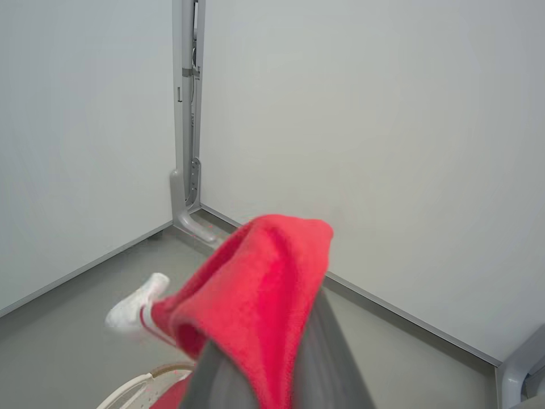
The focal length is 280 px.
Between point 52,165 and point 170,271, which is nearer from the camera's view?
point 52,165

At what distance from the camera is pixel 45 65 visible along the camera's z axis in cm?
43.6

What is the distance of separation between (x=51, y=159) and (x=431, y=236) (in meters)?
0.794

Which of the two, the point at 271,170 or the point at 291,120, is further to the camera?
the point at 271,170

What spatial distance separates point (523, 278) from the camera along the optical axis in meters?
0.556

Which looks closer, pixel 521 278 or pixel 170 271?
pixel 521 278

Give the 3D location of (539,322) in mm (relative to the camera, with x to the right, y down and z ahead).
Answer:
(557, 248, 569)

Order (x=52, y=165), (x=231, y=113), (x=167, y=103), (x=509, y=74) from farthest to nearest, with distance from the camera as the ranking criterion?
(x=231, y=113) → (x=167, y=103) → (x=52, y=165) → (x=509, y=74)

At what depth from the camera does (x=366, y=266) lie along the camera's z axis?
0.734 m

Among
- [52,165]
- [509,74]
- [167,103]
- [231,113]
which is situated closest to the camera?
[509,74]

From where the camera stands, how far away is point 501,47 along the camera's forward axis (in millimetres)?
450

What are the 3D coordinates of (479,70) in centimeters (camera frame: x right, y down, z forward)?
(36.0, -23.2, 47.7)

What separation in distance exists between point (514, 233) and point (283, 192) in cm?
51.2

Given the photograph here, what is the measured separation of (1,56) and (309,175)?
0.620 metres

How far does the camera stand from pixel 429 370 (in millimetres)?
677

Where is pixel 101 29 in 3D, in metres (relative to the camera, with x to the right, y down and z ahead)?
(-0.310, -0.318, 0.485)

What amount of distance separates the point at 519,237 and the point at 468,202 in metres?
0.111

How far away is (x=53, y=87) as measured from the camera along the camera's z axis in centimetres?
46.1

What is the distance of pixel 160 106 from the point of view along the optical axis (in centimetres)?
66.5

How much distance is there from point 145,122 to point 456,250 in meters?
0.759

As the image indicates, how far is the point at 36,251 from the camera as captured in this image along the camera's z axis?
1.800ft

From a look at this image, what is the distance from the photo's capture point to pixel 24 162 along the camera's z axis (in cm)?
46.9

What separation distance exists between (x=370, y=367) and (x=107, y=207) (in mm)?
736
